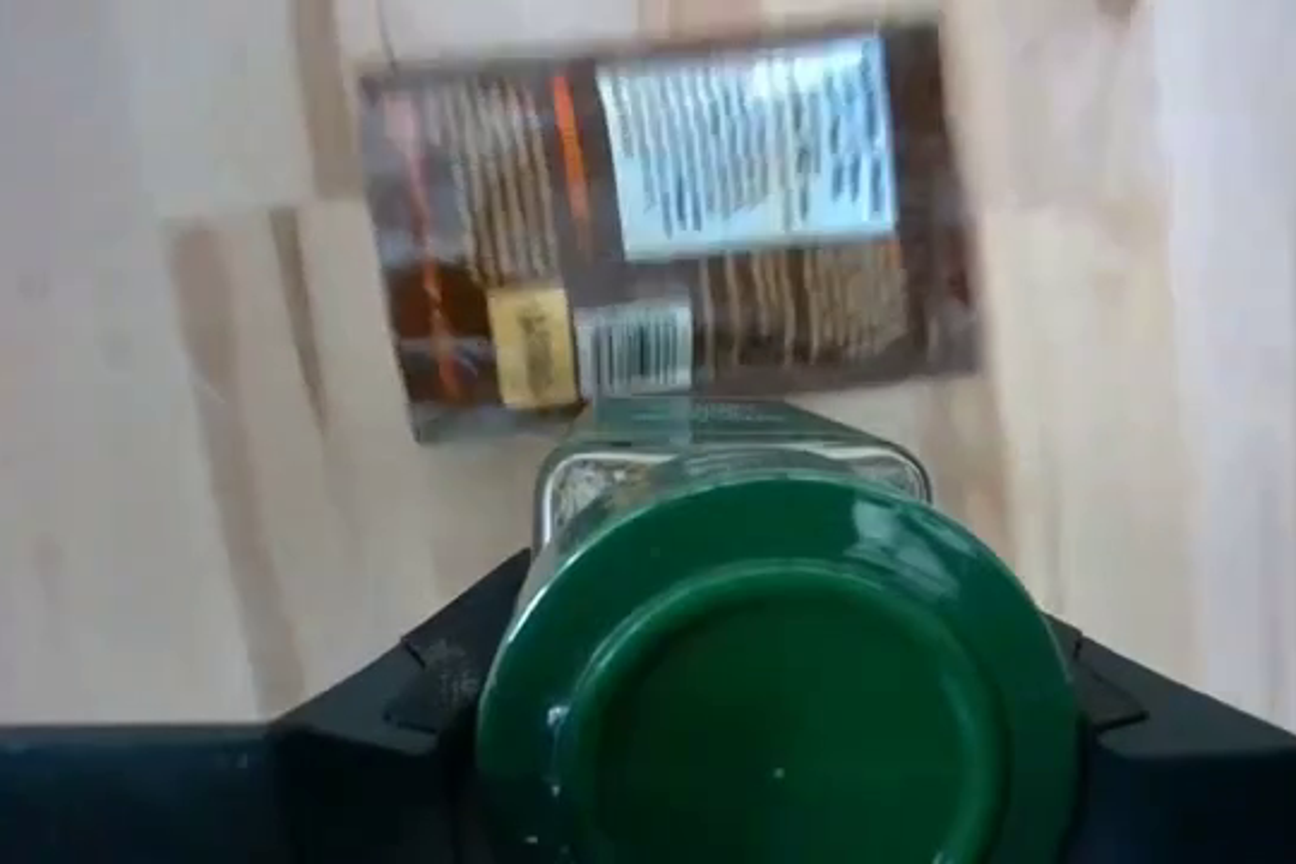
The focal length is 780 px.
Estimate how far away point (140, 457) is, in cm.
16.5
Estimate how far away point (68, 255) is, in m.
0.16
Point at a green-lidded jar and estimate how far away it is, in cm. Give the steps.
Pixel: (778, 694)
Edge pixels: (510, 630), (1047, 630)
Span in pixels = 1047 - 510 = 537 px
True span ≈ 4.3 cm
Distance from the camera = focal length · true span / span in pixels = 780 · 4.3 / 537 = 6.2 cm
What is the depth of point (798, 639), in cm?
6.2
